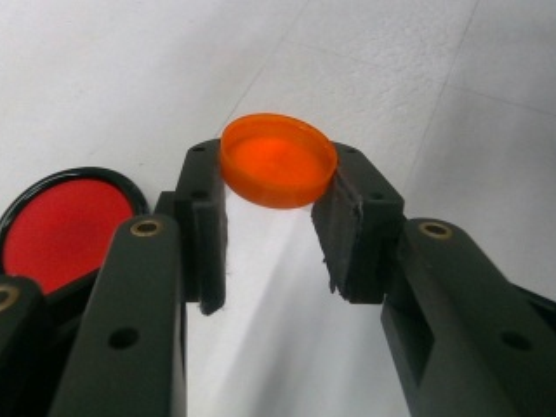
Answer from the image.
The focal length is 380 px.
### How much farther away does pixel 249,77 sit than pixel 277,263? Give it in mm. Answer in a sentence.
The difference in camera distance, pixel 249,77 minus pixel 277,263, is 51 mm.

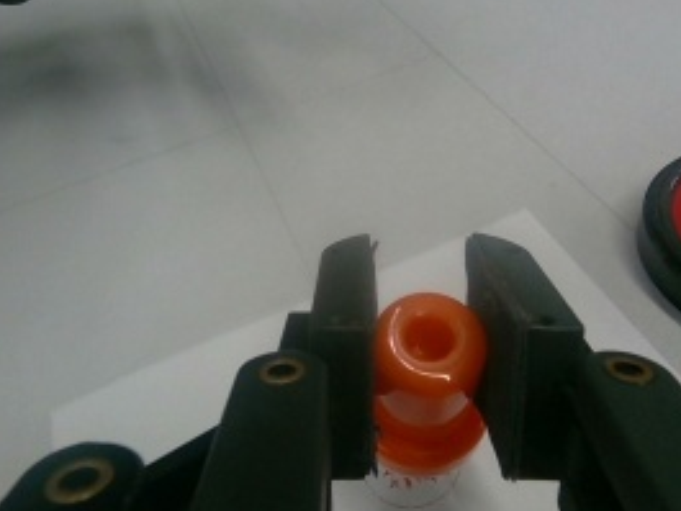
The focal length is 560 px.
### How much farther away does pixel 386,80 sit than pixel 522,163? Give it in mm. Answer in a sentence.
The difference in camera distance, pixel 386,80 minus pixel 522,163, is 46 mm.

